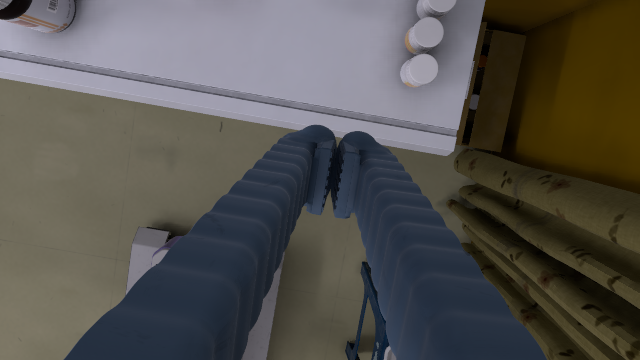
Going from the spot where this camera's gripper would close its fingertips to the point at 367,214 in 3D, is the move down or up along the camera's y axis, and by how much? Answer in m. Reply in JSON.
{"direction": "down", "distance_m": 0.022}

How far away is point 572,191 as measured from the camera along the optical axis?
937mm

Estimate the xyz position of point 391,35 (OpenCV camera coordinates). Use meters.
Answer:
(0.078, -0.157, 0.544)

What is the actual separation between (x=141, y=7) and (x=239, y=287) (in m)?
0.51

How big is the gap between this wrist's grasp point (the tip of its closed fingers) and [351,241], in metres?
1.49

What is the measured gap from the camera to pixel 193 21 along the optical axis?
544 mm

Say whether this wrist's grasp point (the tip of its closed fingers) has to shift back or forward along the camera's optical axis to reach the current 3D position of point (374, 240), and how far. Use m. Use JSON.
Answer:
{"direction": "back", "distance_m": 0.101}

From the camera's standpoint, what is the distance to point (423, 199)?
0.20 m

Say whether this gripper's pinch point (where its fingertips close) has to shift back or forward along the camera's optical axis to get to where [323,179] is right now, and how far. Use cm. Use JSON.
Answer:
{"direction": "back", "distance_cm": 3.3}

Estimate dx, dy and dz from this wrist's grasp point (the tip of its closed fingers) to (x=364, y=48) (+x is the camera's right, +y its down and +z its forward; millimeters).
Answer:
(40, -137, 243)

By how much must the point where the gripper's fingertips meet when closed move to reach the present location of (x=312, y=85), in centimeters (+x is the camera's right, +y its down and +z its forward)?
(-1.7, -9.8, 24.9)

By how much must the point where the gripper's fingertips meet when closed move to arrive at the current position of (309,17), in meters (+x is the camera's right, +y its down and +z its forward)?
(-0.020, -0.170, 0.239)

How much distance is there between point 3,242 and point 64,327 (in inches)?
14.73

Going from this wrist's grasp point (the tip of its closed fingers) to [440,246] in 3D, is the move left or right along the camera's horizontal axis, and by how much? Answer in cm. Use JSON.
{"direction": "right", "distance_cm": 3.0}

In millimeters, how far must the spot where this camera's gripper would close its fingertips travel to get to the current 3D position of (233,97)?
286

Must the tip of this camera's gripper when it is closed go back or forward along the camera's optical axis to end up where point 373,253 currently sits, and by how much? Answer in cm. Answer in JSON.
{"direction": "back", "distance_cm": 10.2}

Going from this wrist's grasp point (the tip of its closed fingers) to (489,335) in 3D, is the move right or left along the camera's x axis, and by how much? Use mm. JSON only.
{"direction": "right", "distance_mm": 28}

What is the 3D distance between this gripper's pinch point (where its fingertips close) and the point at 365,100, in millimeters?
266

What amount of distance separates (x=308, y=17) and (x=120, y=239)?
4.843 feet

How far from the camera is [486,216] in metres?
1.59
